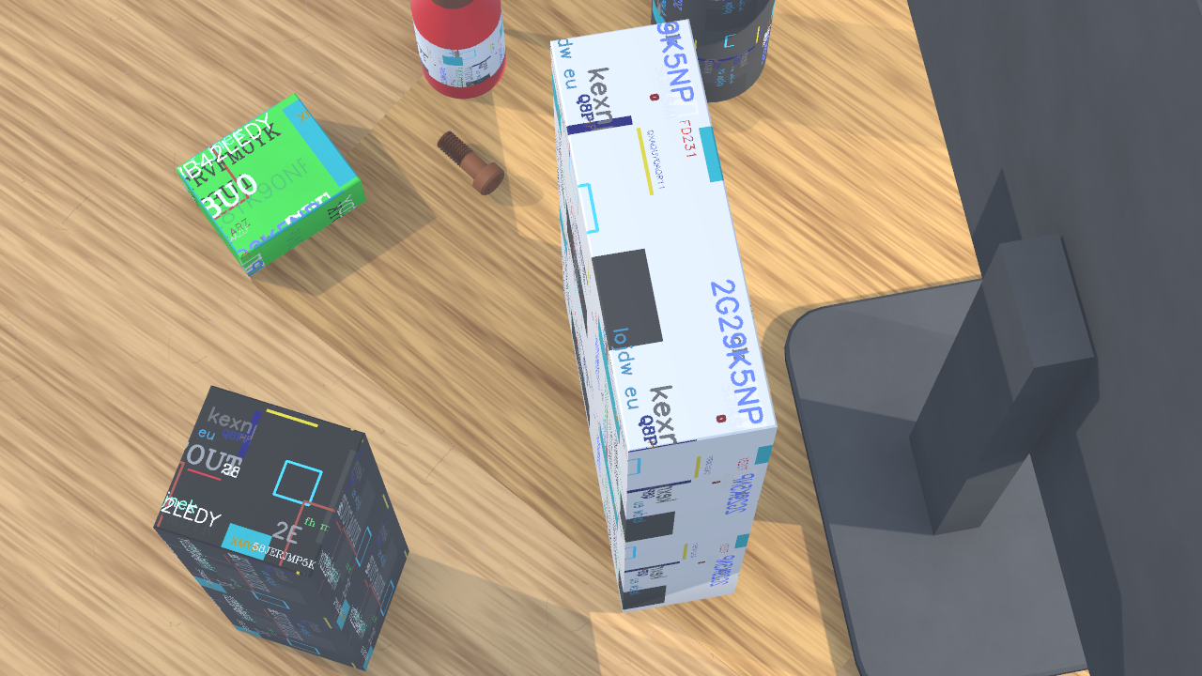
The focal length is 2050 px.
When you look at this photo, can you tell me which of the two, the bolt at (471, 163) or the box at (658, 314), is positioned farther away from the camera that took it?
Probably the bolt.
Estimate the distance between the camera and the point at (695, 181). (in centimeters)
That's 83.6 cm.
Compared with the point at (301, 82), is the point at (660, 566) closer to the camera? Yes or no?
Yes.
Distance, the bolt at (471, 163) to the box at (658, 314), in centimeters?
roughly 35.3 cm
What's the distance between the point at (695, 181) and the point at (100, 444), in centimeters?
Approximately 42.7 cm.
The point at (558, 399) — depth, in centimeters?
About 111.3 cm.
